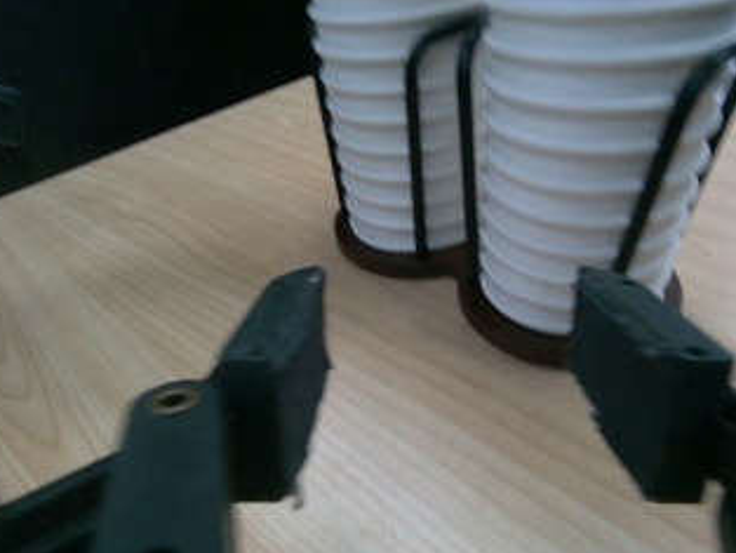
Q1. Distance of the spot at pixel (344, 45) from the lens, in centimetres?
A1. Approximately 23.1 centimetres

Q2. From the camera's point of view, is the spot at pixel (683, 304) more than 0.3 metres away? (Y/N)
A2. N

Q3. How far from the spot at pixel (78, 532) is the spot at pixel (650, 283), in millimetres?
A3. Approximately 210 millimetres

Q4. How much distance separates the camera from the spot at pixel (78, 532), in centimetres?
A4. Approximately 6.3 centimetres

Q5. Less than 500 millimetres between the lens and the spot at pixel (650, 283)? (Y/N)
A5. Y

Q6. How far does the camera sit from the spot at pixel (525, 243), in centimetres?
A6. Approximately 20.3 centimetres

